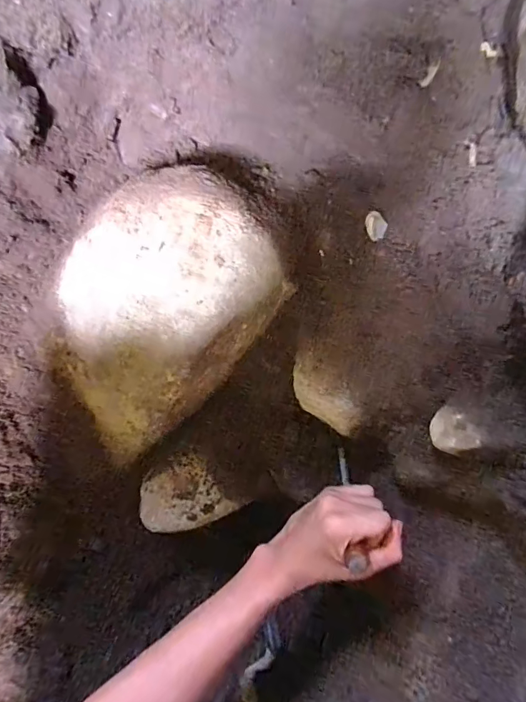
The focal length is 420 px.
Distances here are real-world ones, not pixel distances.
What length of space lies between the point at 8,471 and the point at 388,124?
1.904ft

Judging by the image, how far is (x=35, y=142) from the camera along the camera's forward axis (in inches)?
15.91

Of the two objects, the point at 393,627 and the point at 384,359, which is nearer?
the point at 384,359

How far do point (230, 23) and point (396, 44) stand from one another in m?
0.152

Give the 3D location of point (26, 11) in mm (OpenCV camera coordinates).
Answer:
(-198, -284, 346)

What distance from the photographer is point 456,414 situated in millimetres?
396

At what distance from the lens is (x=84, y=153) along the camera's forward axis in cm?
45.3

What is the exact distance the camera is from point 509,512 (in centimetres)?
39.8

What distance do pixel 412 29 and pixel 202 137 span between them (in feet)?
0.768

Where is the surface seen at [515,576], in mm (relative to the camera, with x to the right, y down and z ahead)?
(265, 236, 437)

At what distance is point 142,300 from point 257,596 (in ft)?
0.963

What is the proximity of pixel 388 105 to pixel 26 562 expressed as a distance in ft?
2.088

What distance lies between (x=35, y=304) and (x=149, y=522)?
0.303 metres

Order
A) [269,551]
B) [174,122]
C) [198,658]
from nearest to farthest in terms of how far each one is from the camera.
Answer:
[198,658]
[269,551]
[174,122]

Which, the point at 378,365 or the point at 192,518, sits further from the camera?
the point at 192,518

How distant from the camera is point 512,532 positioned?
16.26 inches

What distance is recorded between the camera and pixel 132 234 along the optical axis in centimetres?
40.2

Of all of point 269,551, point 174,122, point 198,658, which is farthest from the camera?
point 174,122

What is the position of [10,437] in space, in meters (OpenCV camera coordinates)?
(-0.315, 0.108, 0.521)

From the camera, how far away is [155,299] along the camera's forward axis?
39.1 cm

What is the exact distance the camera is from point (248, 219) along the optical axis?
404 millimetres

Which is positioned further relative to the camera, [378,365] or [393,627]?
[393,627]

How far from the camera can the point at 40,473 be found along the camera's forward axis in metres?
0.528
